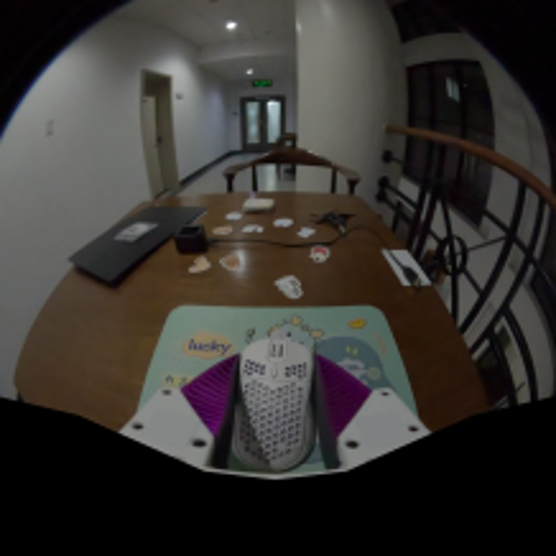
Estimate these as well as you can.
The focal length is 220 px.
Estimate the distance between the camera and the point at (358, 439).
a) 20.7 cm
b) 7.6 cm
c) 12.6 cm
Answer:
b
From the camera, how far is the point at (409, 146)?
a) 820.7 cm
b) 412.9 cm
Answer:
b
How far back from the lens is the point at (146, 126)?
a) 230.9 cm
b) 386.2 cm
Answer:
a
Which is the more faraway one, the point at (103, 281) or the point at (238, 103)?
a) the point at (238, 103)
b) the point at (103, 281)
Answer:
a
